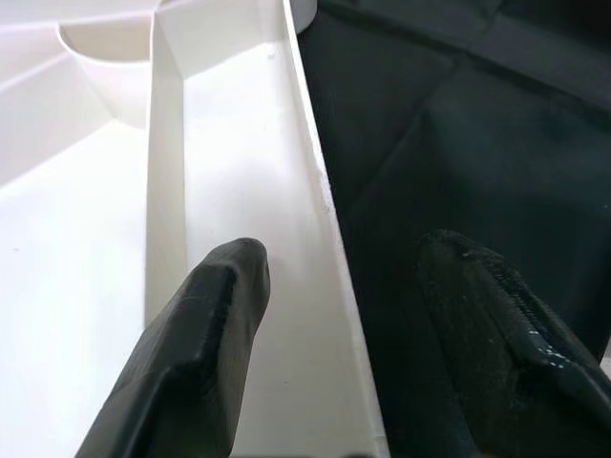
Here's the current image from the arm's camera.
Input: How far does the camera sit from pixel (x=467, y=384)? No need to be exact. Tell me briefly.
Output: Roughly 7 centimeters from the viewpoint.
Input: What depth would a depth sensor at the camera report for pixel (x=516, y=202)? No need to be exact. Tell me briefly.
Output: About 15 centimeters from the camera.
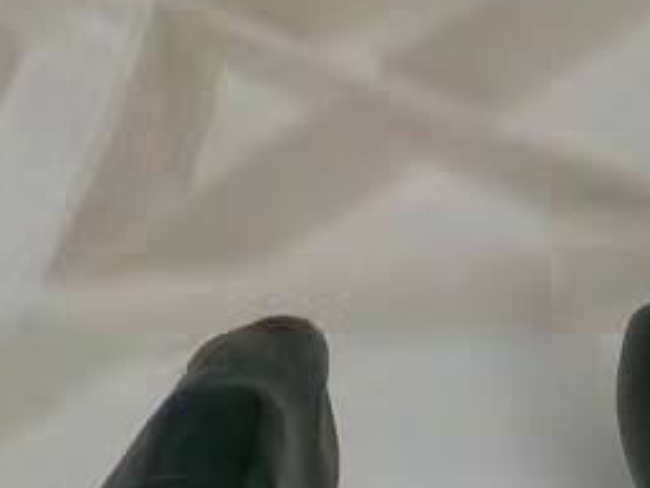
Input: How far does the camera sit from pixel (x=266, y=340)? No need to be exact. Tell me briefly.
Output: Roughly 9 centimeters from the viewpoint.
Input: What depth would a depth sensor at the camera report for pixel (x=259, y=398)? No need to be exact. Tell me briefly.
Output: About 7 centimeters from the camera.
